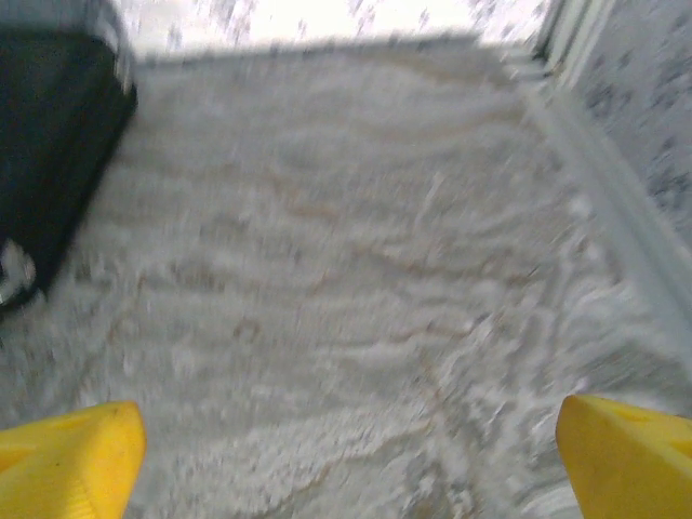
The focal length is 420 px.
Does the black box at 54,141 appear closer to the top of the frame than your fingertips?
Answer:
Yes.
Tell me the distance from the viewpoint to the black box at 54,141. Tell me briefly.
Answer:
The black box at 54,141 sits 241 millimetres from the camera.
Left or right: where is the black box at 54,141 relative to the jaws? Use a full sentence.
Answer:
Relative to my fingers, the black box at 54,141 is on my left.
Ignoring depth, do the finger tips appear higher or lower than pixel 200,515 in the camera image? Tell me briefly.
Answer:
The finger tips are higher in the camera image.
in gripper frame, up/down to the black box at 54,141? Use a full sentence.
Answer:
Aligning the fingers with the black box at 54,141, as seen in the wrist camera, takes a vertical move of 31 millimetres up.
